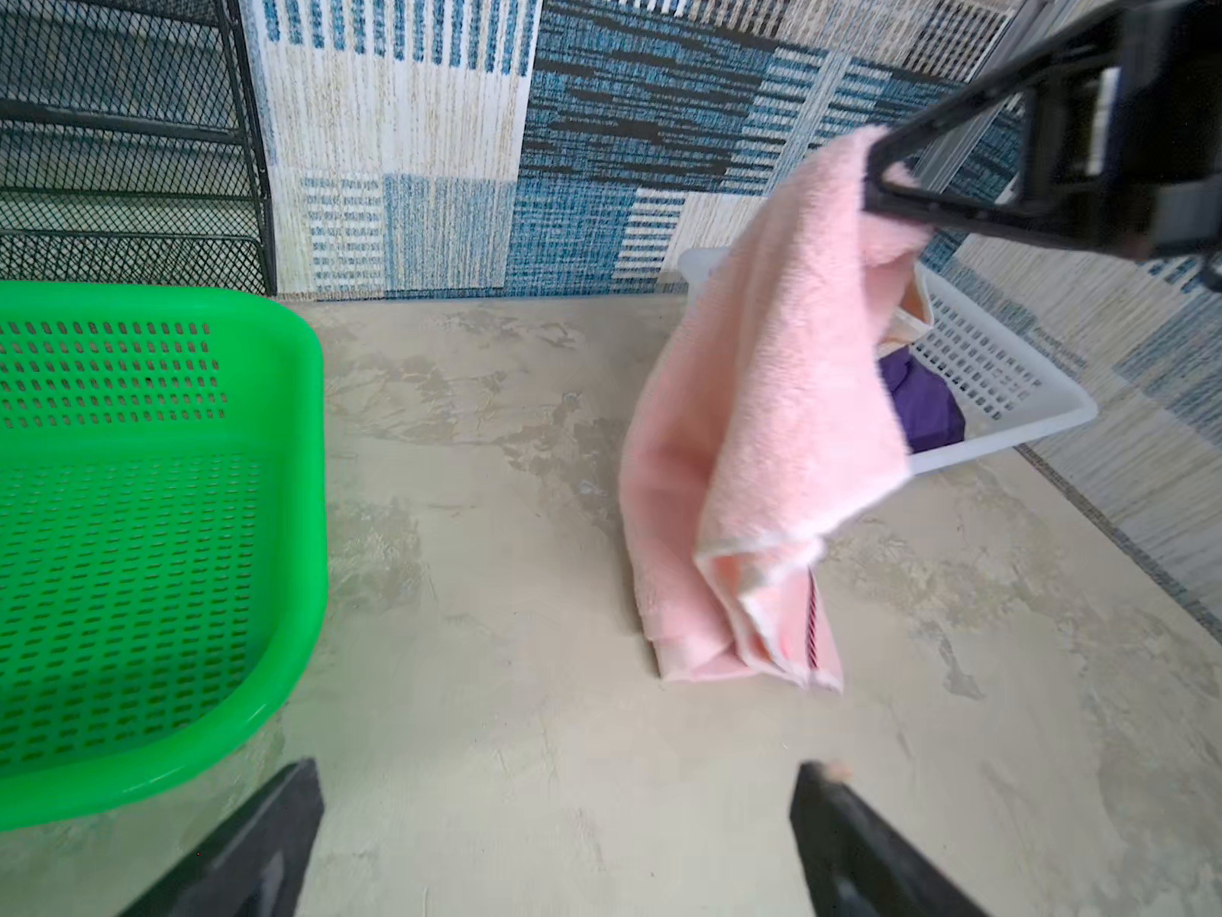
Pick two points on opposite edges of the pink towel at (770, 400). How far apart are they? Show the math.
Real span ≈ 27.8 cm
Endpoints: (748, 674), (788, 180)
Span in the image = sqrt((788 - 748)^2 + (674 - 180)^2) = 496 px
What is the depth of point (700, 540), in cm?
24.9
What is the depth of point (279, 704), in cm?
19.8
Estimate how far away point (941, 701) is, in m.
0.367
